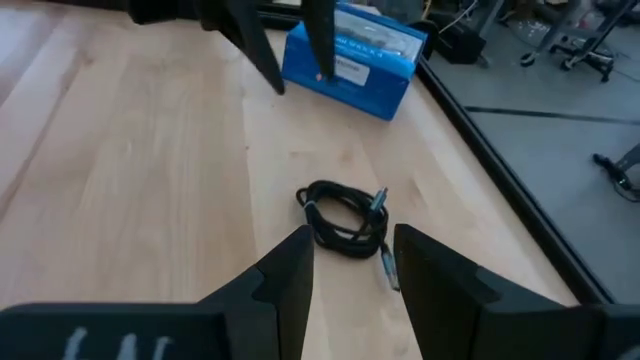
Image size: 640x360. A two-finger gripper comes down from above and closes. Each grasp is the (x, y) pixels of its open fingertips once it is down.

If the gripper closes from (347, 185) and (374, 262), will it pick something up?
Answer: No

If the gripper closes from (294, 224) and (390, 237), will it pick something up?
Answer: Yes

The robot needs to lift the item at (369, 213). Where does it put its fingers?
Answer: [[292, 220], [389, 235]]

